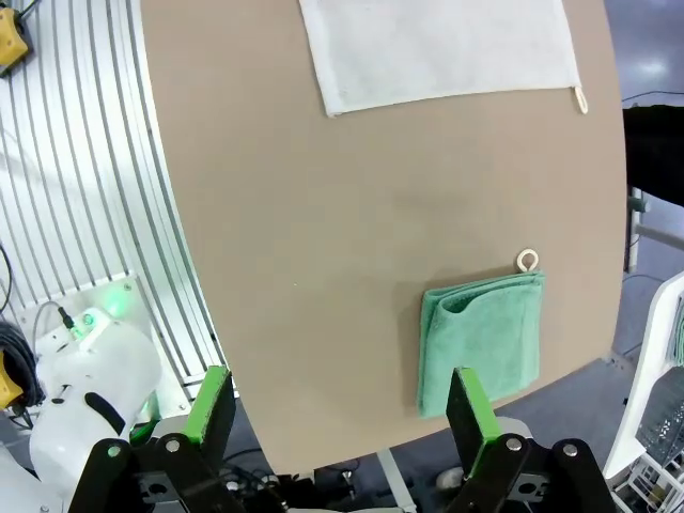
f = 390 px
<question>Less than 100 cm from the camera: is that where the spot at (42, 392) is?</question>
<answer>Yep</answer>
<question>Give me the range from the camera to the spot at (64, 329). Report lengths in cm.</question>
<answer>Somewhere near 45.2 cm.</answer>
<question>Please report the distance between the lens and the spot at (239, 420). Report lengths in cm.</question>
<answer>About 146.4 cm.</answer>
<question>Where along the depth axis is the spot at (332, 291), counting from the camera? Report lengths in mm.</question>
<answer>About 414 mm from the camera.</answer>
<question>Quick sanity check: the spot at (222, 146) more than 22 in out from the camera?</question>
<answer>Nope</answer>
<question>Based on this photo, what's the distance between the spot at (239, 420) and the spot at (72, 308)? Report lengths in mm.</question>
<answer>About 1151 mm apart.</answer>
